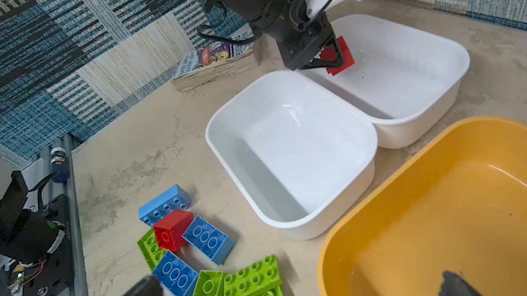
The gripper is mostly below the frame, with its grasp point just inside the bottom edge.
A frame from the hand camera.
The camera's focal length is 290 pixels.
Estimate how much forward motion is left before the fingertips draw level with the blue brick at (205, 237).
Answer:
21.3 centimeters
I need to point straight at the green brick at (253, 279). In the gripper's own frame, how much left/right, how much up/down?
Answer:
Left: 4.8 centimeters, then down: 18.2 centimeters
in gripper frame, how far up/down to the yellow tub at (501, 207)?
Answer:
Down: 10.9 centimeters
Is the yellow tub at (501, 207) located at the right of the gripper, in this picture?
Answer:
Yes
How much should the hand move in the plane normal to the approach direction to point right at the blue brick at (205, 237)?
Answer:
Left: 12.1 centimeters, then down: 19.3 centimeters
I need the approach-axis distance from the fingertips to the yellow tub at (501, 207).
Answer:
16.5 centimeters
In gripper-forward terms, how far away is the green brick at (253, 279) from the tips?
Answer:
14.5 centimeters
